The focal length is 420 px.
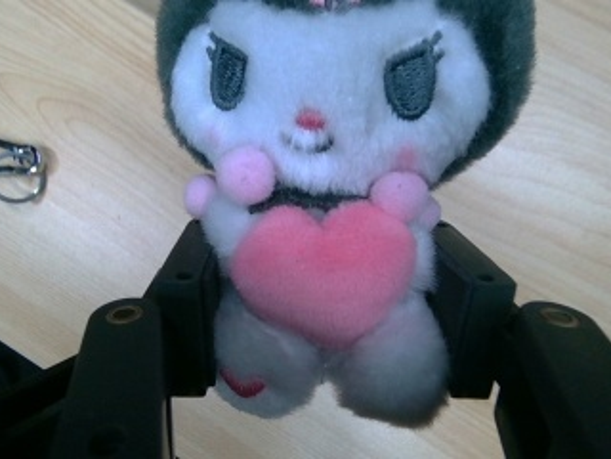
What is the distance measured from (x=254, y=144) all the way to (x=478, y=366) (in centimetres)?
5.9

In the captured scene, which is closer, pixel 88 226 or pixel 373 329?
pixel 373 329

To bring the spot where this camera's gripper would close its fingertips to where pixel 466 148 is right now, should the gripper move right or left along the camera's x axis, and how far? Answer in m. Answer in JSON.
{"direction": "right", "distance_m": 0.029}

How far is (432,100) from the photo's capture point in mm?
74

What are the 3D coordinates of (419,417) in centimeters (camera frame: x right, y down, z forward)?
(2.1, 3.6, 8.0)

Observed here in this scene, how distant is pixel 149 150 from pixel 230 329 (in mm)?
187

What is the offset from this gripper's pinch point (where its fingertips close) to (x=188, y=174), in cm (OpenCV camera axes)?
(-7.1, -3.8, 12.8)

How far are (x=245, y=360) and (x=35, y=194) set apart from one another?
8.82 inches

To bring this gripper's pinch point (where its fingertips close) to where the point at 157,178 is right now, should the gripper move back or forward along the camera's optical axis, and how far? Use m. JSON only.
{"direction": "forward", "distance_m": 0.128}

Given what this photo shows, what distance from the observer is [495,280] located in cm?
7.5

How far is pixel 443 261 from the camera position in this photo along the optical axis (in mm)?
85

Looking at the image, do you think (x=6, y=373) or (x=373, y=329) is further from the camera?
(x=6, y=373)

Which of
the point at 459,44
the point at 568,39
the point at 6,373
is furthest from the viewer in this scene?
the point at 6,373

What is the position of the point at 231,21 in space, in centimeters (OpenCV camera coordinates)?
(-1.3, -3.6, 7.1)

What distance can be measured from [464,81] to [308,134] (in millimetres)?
29

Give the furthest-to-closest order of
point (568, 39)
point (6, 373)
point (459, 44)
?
point (6, 373), point (568, 39), point (459, 44)

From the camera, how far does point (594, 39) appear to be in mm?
238

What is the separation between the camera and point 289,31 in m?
0.069

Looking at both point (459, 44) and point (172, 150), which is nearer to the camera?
point (459, 44)

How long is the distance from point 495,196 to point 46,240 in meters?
0.265

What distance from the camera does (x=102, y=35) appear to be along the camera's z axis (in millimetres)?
236

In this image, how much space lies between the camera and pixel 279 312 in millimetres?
77

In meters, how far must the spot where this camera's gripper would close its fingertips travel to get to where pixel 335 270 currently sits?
0.038

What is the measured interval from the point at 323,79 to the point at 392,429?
0.761ft

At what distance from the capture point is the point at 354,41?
6.9 centimetres

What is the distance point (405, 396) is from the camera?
0.254ft

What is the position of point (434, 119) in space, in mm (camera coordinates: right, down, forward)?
(23, -20, 75)
